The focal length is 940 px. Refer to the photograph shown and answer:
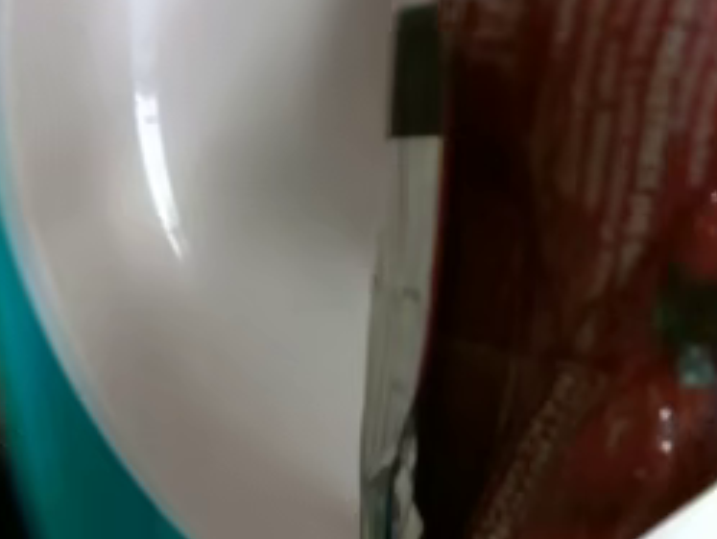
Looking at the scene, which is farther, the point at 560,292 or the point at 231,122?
the point at 231,122

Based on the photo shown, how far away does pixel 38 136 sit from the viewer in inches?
5.10

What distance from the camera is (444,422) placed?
0.08m

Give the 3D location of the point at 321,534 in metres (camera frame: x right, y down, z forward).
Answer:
(-0.006, 0.041, 0.142)

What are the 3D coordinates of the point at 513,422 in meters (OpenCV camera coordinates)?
(0.013, 0.013, 0.077)

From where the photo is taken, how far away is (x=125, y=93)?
5.22 inches

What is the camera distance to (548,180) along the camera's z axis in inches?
3.27

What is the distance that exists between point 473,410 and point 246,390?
7.1 cm

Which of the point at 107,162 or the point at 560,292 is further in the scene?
the point at 107,162

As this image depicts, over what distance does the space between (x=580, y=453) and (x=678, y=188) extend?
0.080ft

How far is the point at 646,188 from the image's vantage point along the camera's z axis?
0.266ft

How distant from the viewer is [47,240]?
13.2cm

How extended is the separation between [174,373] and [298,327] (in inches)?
0.78

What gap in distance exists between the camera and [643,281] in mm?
80

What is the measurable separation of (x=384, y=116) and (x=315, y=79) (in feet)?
0.04

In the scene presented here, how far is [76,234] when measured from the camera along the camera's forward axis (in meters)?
0.13

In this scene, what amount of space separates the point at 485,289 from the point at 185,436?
72mm

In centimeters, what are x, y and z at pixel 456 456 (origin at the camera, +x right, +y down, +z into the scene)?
(0.8, 1.6, 7.7)

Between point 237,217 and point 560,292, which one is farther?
point 237,217

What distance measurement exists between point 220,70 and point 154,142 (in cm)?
1.4

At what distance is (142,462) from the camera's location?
13.6cm
